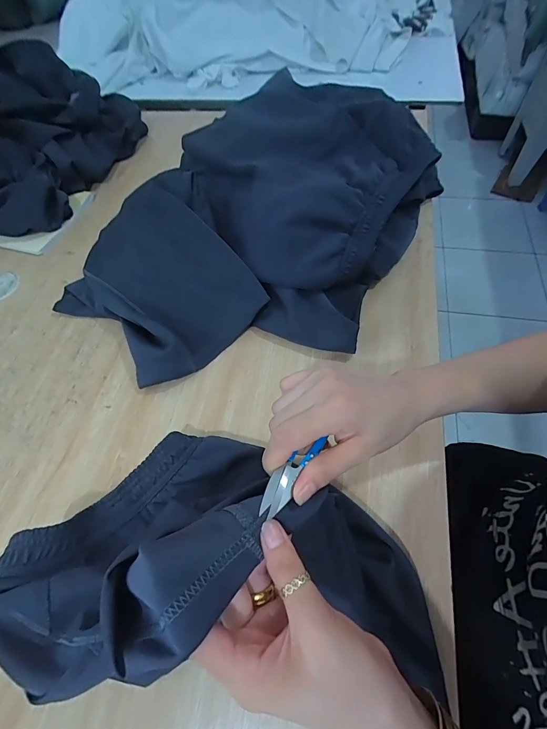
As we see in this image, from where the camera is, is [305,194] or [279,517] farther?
[305,194]

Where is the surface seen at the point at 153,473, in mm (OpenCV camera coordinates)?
(-123, 112, 346)

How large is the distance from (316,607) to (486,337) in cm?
151.6

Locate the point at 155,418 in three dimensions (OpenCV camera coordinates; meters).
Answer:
(-0.147, 0.068, 0.418)

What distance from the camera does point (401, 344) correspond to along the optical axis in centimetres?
44.4

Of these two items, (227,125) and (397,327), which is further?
(227,125)

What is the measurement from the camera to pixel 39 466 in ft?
1.307

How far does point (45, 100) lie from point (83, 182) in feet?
0.524

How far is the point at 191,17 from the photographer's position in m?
0.833

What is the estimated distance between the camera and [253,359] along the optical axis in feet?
1.476

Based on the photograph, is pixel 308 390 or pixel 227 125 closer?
pixel 308 390

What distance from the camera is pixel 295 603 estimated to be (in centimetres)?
17.7

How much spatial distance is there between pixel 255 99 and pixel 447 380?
0.546 meters

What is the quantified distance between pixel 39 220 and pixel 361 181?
1.812 feet

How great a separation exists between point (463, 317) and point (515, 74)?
1315 millimetres

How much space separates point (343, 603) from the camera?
0.287m

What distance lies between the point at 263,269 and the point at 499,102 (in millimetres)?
2145

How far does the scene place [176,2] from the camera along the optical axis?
0.833 meters

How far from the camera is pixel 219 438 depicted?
0.377m

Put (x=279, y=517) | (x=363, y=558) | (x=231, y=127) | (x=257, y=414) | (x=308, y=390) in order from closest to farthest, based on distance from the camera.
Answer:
(x=279, y=517) < (x=308, y=390) < (x=363, y=558) < (x=257, y=414) < (x=231, y=127)

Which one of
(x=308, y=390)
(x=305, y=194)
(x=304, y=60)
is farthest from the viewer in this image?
(x=304, y=60)

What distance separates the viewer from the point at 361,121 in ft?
1.646

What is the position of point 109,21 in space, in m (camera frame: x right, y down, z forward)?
(-0.450, -0.937, 0.916)
